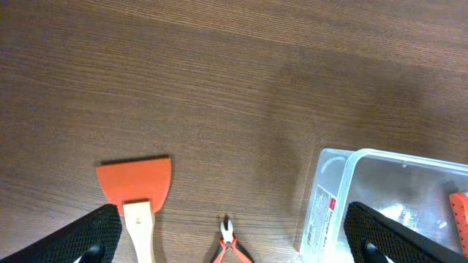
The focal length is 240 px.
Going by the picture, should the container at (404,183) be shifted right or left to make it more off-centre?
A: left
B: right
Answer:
B: right
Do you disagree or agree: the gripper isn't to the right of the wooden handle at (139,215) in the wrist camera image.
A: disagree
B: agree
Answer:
A: disagree
